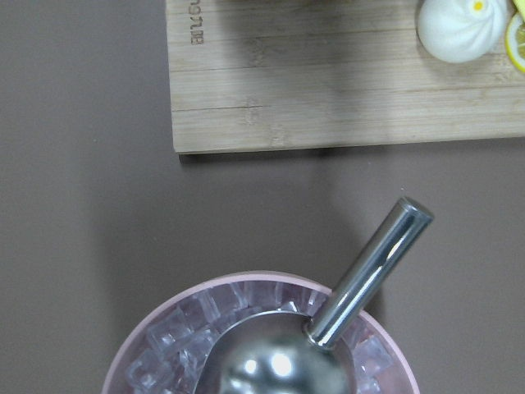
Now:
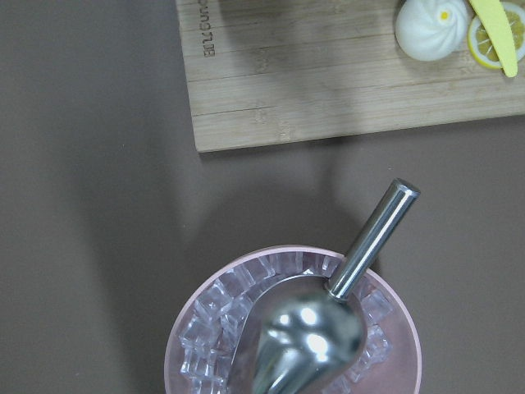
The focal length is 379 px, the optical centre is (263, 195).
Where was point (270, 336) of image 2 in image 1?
[231, 386]
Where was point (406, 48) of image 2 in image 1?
[429, 45]
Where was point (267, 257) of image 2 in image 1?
[240, 284]
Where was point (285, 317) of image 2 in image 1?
[252, 363]
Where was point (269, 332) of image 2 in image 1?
[231, 381]
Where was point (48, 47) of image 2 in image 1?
[23, 26]
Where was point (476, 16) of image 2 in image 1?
[517, 12]
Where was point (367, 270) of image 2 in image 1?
[360, 313]
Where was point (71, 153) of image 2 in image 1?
[37, 145]
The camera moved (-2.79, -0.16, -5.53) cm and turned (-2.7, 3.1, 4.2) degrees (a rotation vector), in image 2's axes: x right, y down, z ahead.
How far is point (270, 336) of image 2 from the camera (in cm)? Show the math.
Match in image 1: (231, 386)
Lens distortion: small
Corrected for the turn = (231, 386) rotated by (2.7, -3.1, -4.2) degrees = (224, 368)
Disparity in x = 224 - 270 = -46 px
Pixels from centre = 224 - 263 = -39 px
Depth = (focal length * move right - pixels from centre * move ahead) / disparity = (379 * (-2.79) - (-39) * (-5.53)) / (-46) = (-1057.41 - 215.67) / (-46) = -1273.08 / (-46) = 27.7 cm
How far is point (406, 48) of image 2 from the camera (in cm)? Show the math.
Match in image 1: (429, 45)
Lens distortion: small
Corrected for the turn = (429, 45) rotated by (2.7, -3.1, -4.2) degrees = (396, 16)
Disparity in y = 16 - 48 = -32 px
Pixels from centre = 16 - 195 = -179 px
Depth = (focal length * move down - pixels from centre * move ahead) / disparity = (379 * (-0.16) - (-179) * (-5.53)) / (-32) = (-60.64 - 989.87) / (-32) = -1050.51 / (-32) = 32.8 cm
